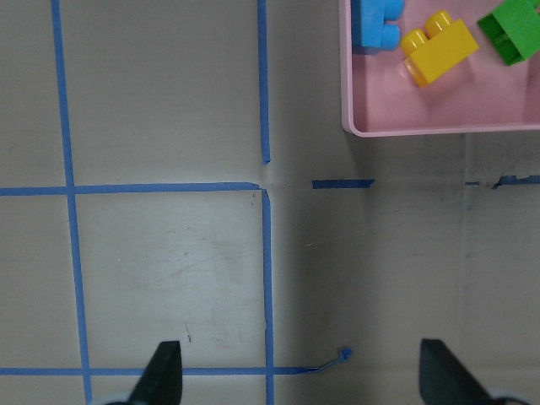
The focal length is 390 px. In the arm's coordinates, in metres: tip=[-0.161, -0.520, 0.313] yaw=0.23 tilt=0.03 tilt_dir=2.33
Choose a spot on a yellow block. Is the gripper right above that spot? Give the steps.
Yellow block: pixel (432, 56)
Going straight down, the gripper lands at: (289, 229)
Gap right in the picture ≈ 0.155 m
Gap up in the picture ≈ 0.188 m
Picture right, in the arm's axes = (cos(yaw), sin(yaw)) = (cos(0.23), sin(0.23)) = (0.974, 0.228)
Picture up, in the arm's axes = (-sin(yaw), cos(yaw)) = (-0.228, 0.974)
Move = gap right * picture right + gap up * picture up = 0.155 * (0.974, 0.228) + 0.188 * (-0.228, 0.974) = (0.108, 0.218) m
Target = tip + move = (-0.161, -0.520) + (0.108, 0.218) = (-0.053, -0.302) m
Length of the move = sqrt(0.108^2 + 0.218^2) = 0.243 m
Lined up (within 0.02 m)? 0.243 >= 0.02, so no
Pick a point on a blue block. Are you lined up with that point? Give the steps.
Blue block: pixel (374, 35)
Going straight down, the gripper lands at: (289, 229)
Gap right in the picture ≈ 0.094 m
Gap up in the picture ≈ 0.211 m
Picture right, in the arm's axes = (cos(yaw), sin(yaw)) = (cos(0.23), sin(0.23)) = (0.974, 0.228)
Picture up, in the arm's axes = (-sin(yaw), cos(yaw)) = (-0.228, 0.974)
Move = gap right * picture right + gap up * picture up = 0.094 * (0.974, 0.228) + 0.211 * (-0.228, 0.974) = (0.043, 0.227) m
Target = tip + move = (-0.161, -0.520) + (0.043, 0.227) = (-0.118, -0.293) m
Length of the move = sqrt(0.043^2 + 0.227^2) = 0.231 m
Lined up (within 0.02 m)? 0.231 >= 0.02, so no
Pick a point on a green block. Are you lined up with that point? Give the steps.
Green block: pixel (510, 27)
Going straight down, the gripper lands at: (289, 229)
Gap right in the picture ≈ 0.235 m
Gap up in the picture ≈ 0.215 m
Picture right, in the arm's axes = (cos(yaw), sin(yaw)) = (cos(0.23), sin(0.23)) = (0.974, 0.228)
Picture up, in the arm's axes = (-sin(yaw), cos(yaw)) = (-0.228, 0.974)
Move = gap right * picture right + gap up * picture up = 0.235 * (0.974, 0.228) + 0.215 * (-0.228, 0.974) = (0.180, 0.263) m
Target = tip + move = (-0.161, -0.520) + (0.180, 0.263) = (0.019, -0.257) m
Length of the move = sqrt(0.180^2 + 0.263^2) = 0.319 m
Lined up (within 0.02 m)? 0.319 >= 0.02, so no
